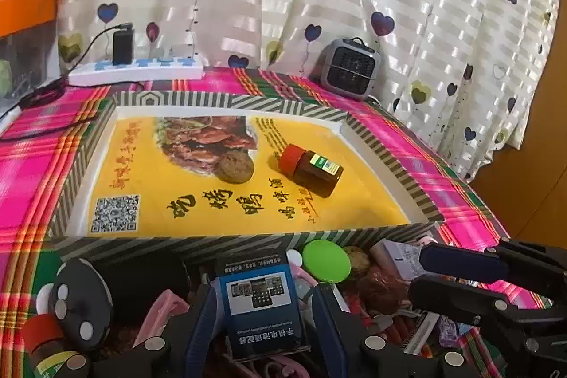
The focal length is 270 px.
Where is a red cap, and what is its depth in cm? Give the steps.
Pixel: (291, 154)
Edges: (282, 173), (297, 146)
Apparent size = sqrt((297 - 282)**2 + (173 - 146)**2) = 31 px
True size ~ 2.9 cm
Distance = focal length * true size / apparent size = 270 * 2.9 / 31 = 25.3 cm
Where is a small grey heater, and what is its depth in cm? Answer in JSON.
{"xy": [346, 68], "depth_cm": 51.4}
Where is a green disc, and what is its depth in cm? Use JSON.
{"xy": [326, 260], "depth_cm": 16.8}
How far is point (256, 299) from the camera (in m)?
0.125
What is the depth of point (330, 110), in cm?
36.2
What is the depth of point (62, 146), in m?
0.236
